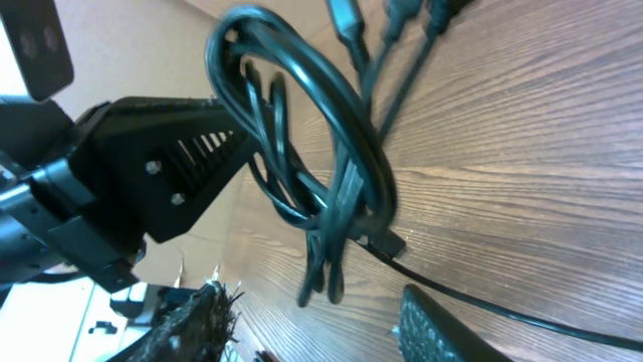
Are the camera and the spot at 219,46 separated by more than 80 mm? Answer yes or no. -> yes
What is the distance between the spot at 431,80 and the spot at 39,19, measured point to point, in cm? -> About 42.9 cm.
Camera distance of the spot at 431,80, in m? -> 0.455 m, roughly.
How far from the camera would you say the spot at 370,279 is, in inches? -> The spot at 370,279 sits about 17.6 in away.
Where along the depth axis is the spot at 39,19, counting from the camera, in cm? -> Depth: 12.9 cm.
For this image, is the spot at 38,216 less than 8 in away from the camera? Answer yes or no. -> yes
